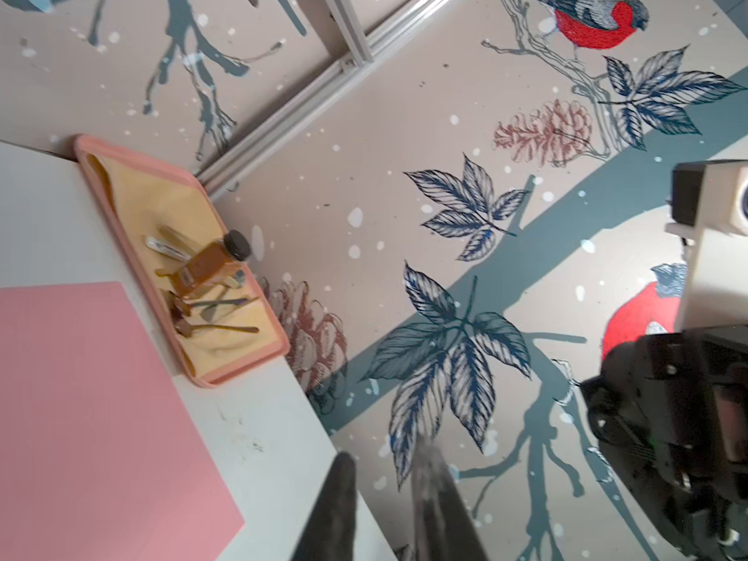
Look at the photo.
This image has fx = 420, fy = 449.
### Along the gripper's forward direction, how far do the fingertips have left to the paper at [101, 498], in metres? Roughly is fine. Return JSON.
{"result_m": 0.15}

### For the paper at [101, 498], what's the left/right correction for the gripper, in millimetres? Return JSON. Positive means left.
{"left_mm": 231}

